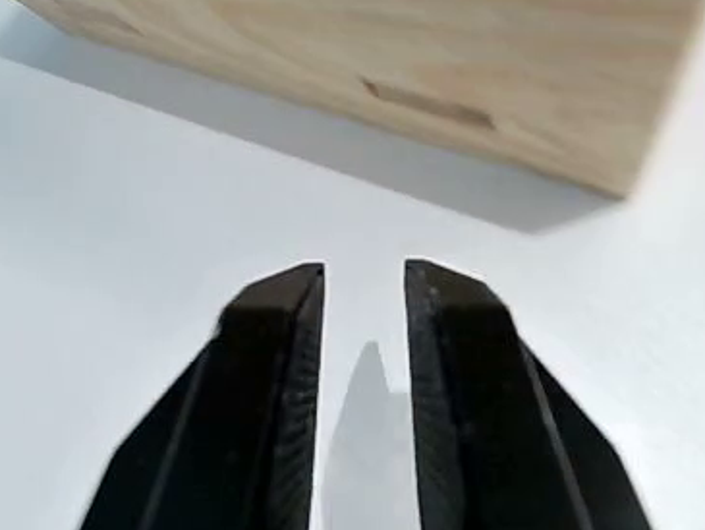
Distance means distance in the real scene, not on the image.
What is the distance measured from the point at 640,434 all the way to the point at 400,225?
0.272 ft

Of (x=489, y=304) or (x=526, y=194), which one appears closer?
(x=489, y=304)

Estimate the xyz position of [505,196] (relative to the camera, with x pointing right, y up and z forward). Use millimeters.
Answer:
(45, 20, 170)

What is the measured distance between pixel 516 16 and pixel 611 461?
0.068 metres

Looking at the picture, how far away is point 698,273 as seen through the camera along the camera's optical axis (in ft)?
0.484

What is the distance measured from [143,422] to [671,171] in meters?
0.150

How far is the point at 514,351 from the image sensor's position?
0.230ft

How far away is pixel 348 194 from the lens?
185 millimetres

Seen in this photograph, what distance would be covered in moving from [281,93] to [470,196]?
0.076 meters

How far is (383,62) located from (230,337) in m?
0.084

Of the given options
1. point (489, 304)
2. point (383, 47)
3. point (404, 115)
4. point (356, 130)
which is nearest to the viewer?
point (489, 304)

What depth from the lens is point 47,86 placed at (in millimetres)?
246

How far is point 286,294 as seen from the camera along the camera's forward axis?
0.084 m

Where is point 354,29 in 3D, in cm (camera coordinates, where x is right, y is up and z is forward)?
(0.0, 5.0, 12.2)

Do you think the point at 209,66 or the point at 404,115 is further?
the point at 209,66

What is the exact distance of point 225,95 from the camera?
0.215 metres

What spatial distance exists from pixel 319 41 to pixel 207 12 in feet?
0.115

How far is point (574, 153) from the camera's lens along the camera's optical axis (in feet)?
0.463

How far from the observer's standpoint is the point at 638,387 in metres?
0.142

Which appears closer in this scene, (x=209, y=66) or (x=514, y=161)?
(x=514, y=161)

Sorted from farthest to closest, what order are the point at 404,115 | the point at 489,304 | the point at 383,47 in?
the point at 404,115
the point at 383,47
the point at 489,304

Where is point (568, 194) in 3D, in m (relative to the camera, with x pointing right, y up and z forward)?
(0.061, 0.020, 0.165)

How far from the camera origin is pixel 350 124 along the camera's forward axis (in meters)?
0.194
